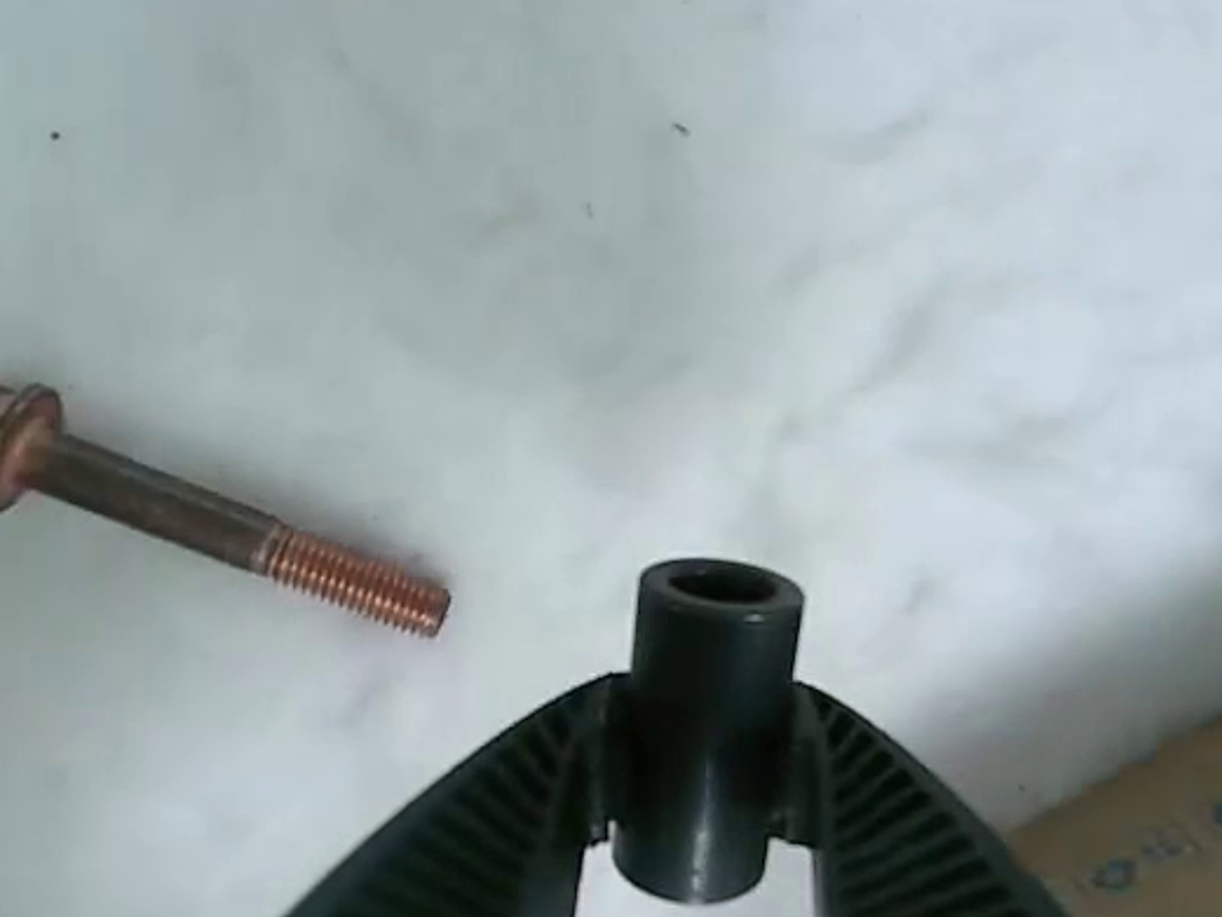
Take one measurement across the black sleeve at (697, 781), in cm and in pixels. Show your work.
True size ≈ 4.1 cm
Edge pixels: (679, 902), (731, 561)
Size in pixels = sqrt((731 - 679)^2 + (902 - 561)^2) = 345 px
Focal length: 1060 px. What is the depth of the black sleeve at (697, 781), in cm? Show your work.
Distance = focal length * true size / size in pixels = 1060 * 4.1 / 345 = 12.6 cm
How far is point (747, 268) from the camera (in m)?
0.17
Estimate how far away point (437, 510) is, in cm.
17.2
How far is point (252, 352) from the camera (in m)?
0.16
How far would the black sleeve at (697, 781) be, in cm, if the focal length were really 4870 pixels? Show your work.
Distance = focal length * true size / size in pixels = 4870 * 4.1 / 345 = 57.9 cm
